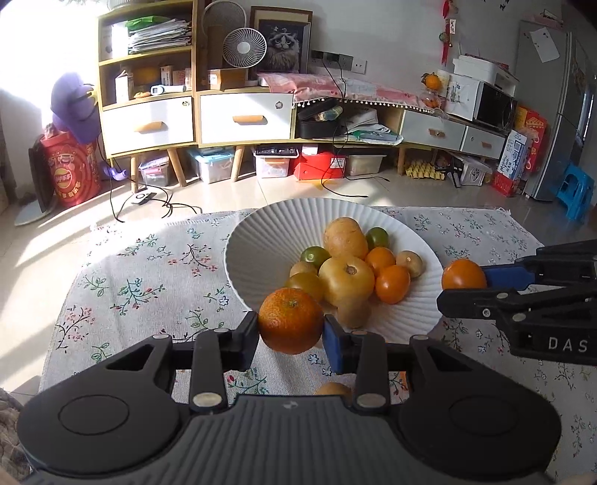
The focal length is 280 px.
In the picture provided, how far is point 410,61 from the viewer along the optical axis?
1.15m

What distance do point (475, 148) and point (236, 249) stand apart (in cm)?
167.9

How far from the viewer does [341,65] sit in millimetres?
1115

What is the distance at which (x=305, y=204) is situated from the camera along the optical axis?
31.9 centimetres

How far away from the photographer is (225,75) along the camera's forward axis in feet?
2.74

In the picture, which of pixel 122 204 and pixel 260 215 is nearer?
pixel 260 215

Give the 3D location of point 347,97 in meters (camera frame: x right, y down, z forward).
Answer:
(0.238, -0.652, 0.998)

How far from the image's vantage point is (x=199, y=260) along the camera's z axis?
0.28 m

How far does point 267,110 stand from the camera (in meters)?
0.96

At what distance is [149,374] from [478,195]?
5.757ft

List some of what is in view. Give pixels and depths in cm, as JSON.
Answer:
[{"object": "white ribbed bowl", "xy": [260, 262], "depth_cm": 25.3}, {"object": "dimpled tangerine", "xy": [291, 320], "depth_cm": 13.0}]

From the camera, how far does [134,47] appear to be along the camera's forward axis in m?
0.65

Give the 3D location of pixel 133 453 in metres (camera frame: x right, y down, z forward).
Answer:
(-0.032, 0.040, 0.039)

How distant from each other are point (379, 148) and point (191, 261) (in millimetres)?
1190

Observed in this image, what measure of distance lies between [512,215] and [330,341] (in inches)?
67.41

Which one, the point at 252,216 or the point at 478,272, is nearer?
the point at 478,272

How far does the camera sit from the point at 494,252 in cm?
34.2

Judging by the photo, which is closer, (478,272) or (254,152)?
(478,272)
